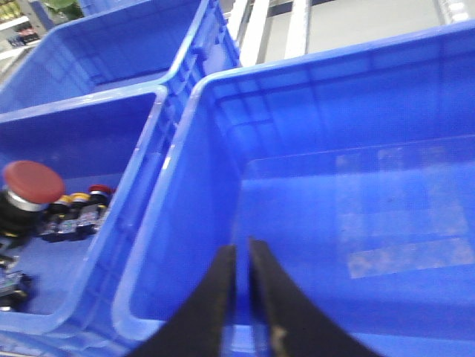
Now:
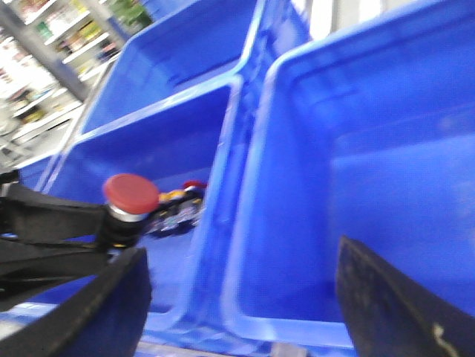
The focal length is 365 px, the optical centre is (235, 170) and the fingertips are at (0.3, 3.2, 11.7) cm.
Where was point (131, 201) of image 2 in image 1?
[33, 189]
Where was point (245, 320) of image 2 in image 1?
[135, 321]
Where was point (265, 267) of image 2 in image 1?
[163, 273]
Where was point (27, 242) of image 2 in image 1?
out of view
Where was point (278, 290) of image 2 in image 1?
[173, 297]
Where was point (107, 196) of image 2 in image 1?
[6, 181]
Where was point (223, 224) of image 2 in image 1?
[126, 228]
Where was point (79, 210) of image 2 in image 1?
out of view
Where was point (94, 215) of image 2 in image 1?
out of view
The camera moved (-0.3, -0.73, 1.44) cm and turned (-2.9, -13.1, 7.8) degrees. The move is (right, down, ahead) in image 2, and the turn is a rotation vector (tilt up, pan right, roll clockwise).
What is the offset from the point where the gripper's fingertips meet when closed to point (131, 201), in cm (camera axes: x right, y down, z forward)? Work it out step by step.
Match in image 1: (33, 189)
Lens distortion: small
Without the rotation = (33, 189) rotated by (2.9, 13.1, -7.8) degrees = (134, 189)
Parallax in y = 189 - 201 = -12 px
Pixels from centre = 189 - 170 = 19 px
Depth = (focal length · move down - pixels from centre · move ahead) / parallax = (365 · (-0.73) - 19 · 1.44) / (-12) = (-266.45 - 27.36) / (-12) = -293.81 / (-12) = 24.5 cm
Right of the camera = (x - centre x) · depth / focal length = (131 - 235) · 24.5 / 365 = -7.0 cm
Down from the camera = (y - centre y) · depth / focal length = (201 - 170) · 24.5 / 365 = 2.1 cm
Offset = (right, down, depth) - fingertips = (-7.0, 2.1, 24.5) - (0.3, 3.2, 11.7) = (-7.3, -1.1, 12.8) cm
Between the fingers? no
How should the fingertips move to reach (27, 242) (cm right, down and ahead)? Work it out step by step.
Match in image 1: out of view, so can't triangulate
Depth by eye ≈ 23.7 cm
Right of the camera ≈ -13.3 cm
Down from the camera ≈ 4.6 cm
Offset = (right, down, depth) - fingertips = (-13.3, 4.6, 23.7) - (0.3, 3.2, 11.7) = (-13.6, 1.4, 12.0) cm
Between the fingers? no
